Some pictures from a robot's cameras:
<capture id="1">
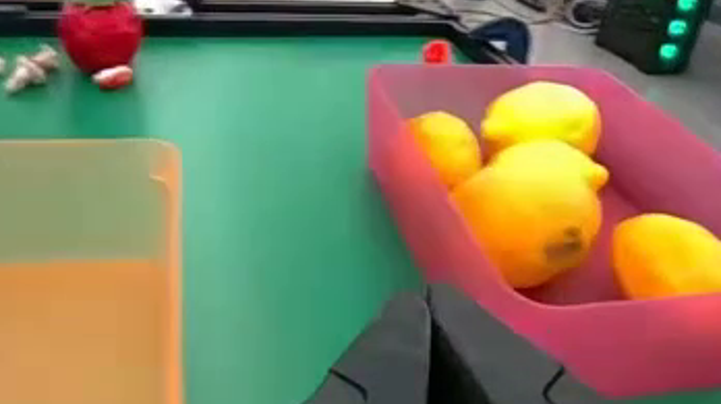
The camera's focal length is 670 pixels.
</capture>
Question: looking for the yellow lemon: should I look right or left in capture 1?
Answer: Right

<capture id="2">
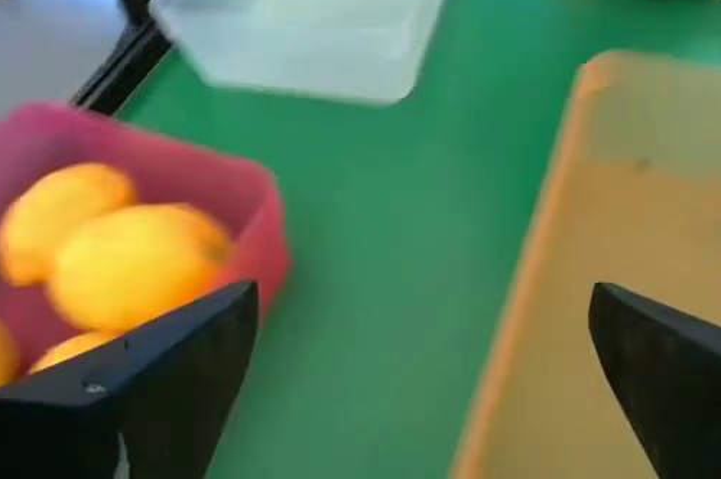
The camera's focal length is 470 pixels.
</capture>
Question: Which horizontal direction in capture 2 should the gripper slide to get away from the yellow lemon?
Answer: Right

